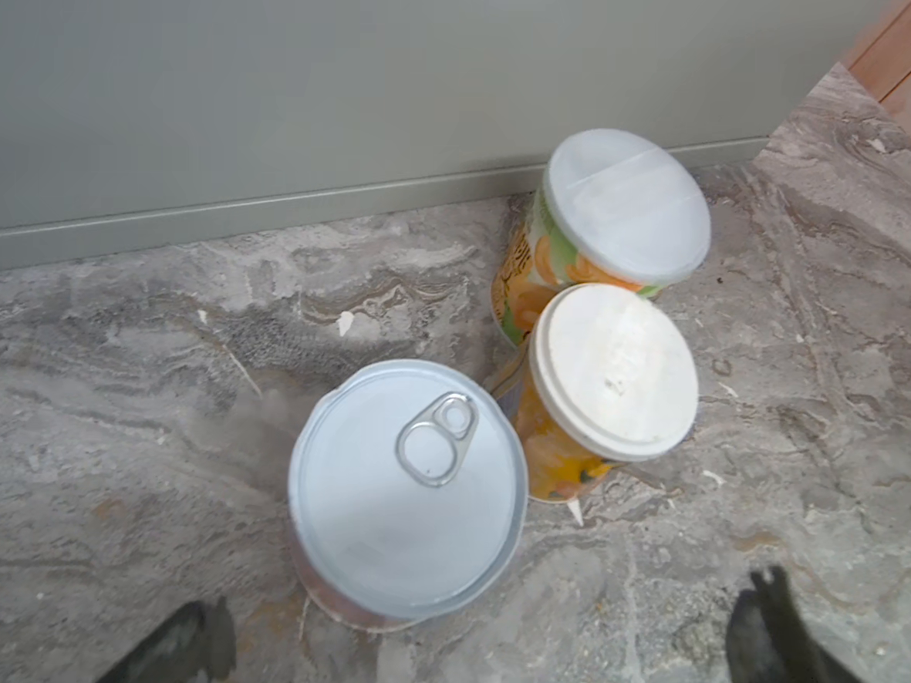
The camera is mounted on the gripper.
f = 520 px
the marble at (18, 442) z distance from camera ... 8 inches
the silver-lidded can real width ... 3 inches
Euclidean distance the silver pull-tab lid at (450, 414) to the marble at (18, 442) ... 6 inches
